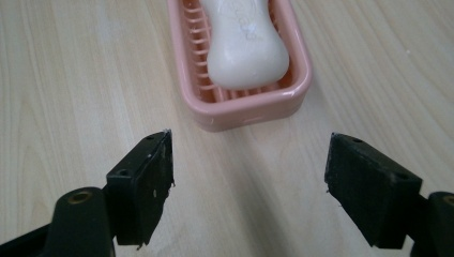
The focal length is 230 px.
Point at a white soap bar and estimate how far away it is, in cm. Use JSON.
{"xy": [247, 54], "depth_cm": 13.4}
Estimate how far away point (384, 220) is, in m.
0.067
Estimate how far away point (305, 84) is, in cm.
14.2
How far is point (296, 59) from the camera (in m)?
0.152
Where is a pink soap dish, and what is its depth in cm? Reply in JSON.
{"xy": [224, 109], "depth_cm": 14.0}
